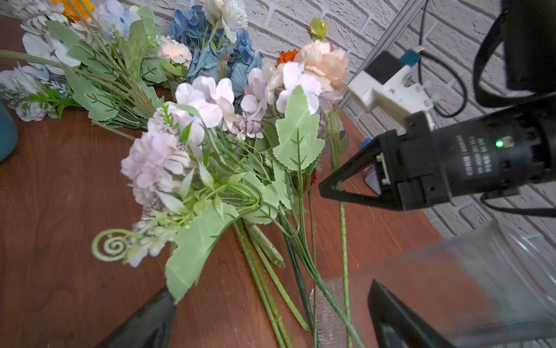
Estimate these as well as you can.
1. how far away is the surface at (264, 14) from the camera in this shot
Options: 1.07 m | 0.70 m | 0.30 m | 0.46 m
0.46 m
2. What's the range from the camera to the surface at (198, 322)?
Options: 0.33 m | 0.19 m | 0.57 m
0.19 m
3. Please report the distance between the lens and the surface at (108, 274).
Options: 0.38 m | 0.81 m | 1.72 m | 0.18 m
0.18 m
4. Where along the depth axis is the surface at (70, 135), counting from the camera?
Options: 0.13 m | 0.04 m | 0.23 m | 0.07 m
0.23 m
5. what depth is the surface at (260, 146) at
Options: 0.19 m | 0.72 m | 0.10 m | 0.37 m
0.19 m
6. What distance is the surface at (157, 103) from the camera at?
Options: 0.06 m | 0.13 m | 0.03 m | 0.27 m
0.27 m
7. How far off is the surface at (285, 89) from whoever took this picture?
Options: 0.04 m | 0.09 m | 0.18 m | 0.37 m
0.18 m
